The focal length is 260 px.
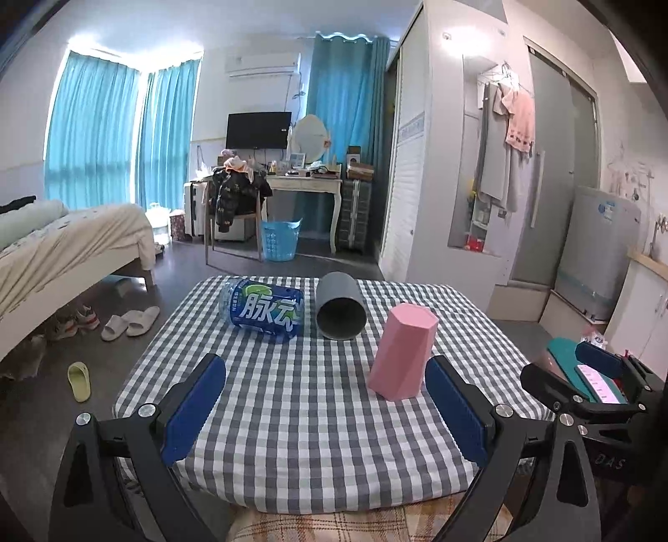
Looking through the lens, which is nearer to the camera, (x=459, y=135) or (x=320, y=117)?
(x=459, y=135)

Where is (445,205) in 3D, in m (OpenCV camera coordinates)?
(0.618, -0.408, 1.168)

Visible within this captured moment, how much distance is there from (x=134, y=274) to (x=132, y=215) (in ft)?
1.377

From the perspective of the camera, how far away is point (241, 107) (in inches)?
90.18

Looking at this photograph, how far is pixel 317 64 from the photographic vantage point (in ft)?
6.725

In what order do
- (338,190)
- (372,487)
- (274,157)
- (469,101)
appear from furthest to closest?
(274,157) → (338,190) → (469,101) → (372,487)

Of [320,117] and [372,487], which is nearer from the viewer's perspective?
[372,487]

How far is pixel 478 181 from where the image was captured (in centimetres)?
109.6

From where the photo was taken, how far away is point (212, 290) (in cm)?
45.7

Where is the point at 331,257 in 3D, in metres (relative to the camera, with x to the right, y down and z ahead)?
(0.066, -0.255, 2.335)

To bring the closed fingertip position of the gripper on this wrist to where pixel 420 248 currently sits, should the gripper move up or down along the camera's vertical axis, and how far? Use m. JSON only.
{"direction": "up", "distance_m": 0.229}

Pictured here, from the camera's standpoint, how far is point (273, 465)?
17.6cm

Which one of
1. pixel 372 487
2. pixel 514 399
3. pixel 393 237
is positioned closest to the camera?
pixel 372 487

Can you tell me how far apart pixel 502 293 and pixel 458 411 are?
5.622ft

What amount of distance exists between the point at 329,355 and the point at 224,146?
298.0cm

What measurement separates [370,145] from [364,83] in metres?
0.762

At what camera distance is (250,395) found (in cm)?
24.9

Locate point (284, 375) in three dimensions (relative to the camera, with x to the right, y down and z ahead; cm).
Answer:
(-4.6, 10.5, 28.6)

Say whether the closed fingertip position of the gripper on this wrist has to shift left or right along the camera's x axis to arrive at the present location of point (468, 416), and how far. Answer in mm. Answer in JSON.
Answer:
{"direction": "right", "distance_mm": 49}

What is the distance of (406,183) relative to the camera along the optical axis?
57.82 inches

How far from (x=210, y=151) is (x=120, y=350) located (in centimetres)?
252.2

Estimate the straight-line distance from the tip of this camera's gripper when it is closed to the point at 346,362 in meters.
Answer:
0.199

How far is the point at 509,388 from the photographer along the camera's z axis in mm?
265

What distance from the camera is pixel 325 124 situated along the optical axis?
2.348 m

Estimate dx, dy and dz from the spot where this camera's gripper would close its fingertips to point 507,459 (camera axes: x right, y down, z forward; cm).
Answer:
(4.8, 1.1, -8.8)

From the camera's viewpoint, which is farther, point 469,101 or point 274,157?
point 274,157

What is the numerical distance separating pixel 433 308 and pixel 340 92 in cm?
273.9
